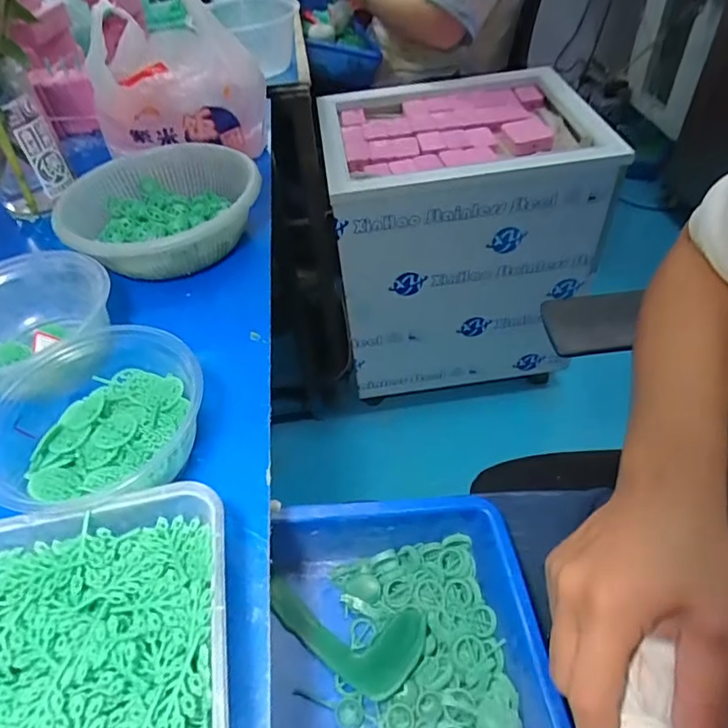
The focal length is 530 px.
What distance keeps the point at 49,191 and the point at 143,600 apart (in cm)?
51.5

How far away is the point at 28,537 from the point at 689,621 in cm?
33.1

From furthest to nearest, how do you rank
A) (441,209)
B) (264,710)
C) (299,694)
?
(441,209) > (299,694) > (264,710)

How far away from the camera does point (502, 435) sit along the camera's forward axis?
4.418 feet

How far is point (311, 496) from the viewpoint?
1309 millimetres

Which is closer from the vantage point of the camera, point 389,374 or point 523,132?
point 523,132

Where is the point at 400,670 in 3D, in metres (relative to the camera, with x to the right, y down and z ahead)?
(0.027, 0.227, 0.393)

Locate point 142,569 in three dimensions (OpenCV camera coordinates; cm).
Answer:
(-11.6, 10.8, 28.0)

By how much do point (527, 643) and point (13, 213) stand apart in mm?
675

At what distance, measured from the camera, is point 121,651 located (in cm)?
25.0

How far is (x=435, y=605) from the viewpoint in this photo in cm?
42.4

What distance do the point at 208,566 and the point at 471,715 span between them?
0.231 meters

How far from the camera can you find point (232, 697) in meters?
0.267

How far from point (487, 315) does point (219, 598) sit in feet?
3.098

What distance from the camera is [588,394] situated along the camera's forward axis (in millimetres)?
1309

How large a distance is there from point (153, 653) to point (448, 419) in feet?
3.651

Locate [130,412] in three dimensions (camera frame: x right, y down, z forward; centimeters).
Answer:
(-15.5, 3.3, 35.5)

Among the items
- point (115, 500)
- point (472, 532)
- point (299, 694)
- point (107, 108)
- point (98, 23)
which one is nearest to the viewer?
point (115, 500)

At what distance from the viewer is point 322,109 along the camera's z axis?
1.103 metres

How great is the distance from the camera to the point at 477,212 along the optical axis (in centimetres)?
92.7

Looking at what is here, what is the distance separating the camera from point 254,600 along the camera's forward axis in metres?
0.301

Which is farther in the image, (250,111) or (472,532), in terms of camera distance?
(250,111)

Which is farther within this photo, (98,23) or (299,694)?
(98,23)
